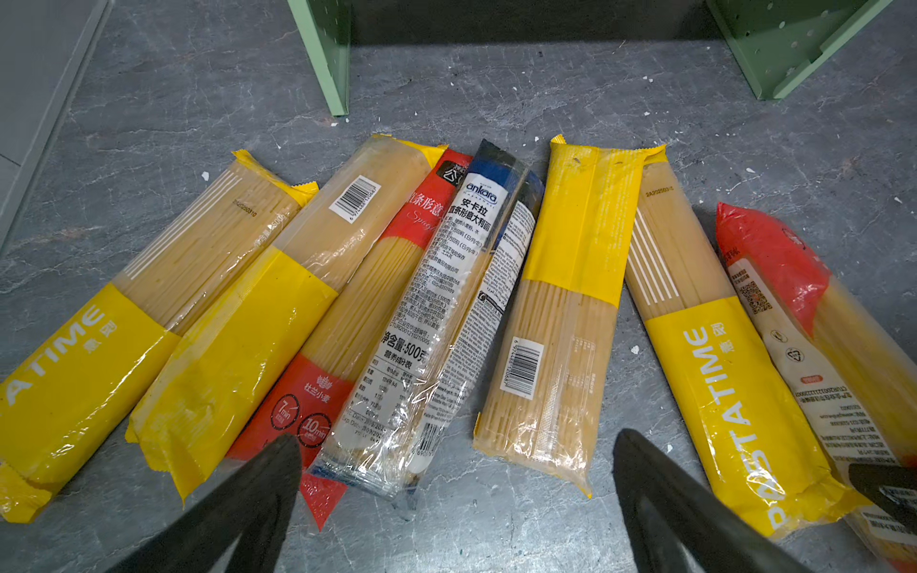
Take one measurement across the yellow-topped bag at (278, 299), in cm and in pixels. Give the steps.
True size ≈ 6.5 cm
Endpoints: (244, 274), (315, 325)
Size in the image = √((315 − 244)² + (325 − 274)²) = 87 px
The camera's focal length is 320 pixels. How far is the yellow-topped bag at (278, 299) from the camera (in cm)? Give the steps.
Depth = focal length × true size ÷ size in the image = 320 × 6.5 ÷ 87 = 23.9 cm
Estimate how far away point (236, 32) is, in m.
0.37
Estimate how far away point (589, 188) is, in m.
0.29
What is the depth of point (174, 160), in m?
0.31
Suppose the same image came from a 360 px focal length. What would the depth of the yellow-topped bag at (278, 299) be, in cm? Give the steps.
Depth = focal length × true size ÷ size in the image = 360 × 6.5 ÷ 87 = 26.9 cm
